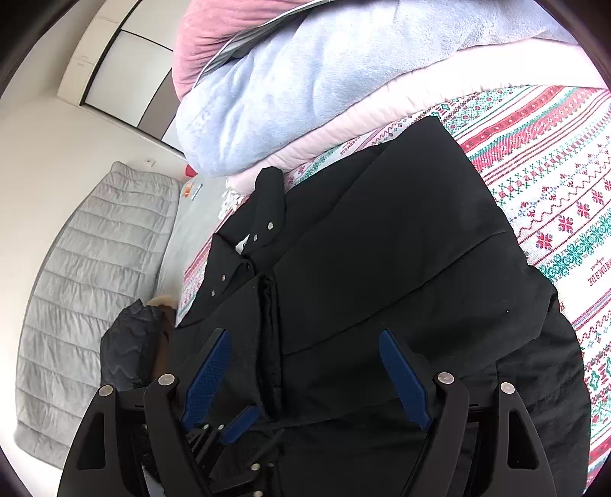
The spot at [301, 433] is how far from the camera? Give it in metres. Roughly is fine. Approximately 0.18 metres.
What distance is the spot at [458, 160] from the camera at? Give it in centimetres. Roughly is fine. Approximately 15 centimetres.
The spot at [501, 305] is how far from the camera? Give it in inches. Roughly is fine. Approximately 4 inches.
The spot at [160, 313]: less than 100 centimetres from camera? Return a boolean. True
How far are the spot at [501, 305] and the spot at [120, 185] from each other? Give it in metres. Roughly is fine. Approximately 1.62 metres.
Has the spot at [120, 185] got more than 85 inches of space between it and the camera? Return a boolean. False
